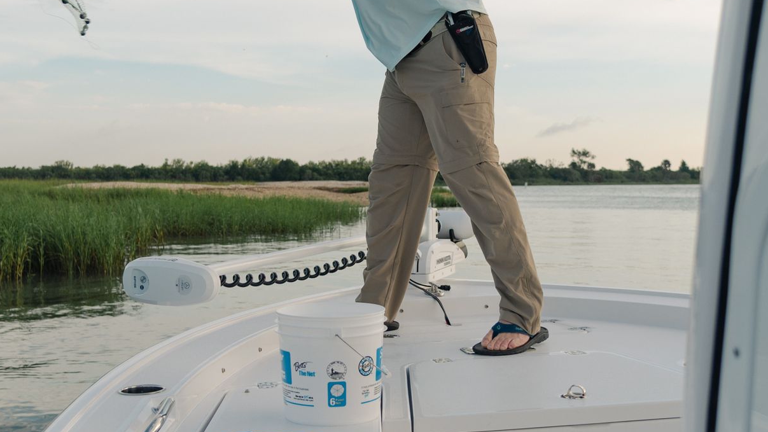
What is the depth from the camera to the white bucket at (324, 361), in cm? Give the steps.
Opposite edges: (330, 298), (330, 425)
Physical size parallel to the image plane ≈ 25.1 cm
Size in pixels = 425 - 298 = 127 px
Focal length ≈ 880 px
Depth = focal length · physical size / size in pixels = 880 · 25.1 / 127 = 173.9 cm
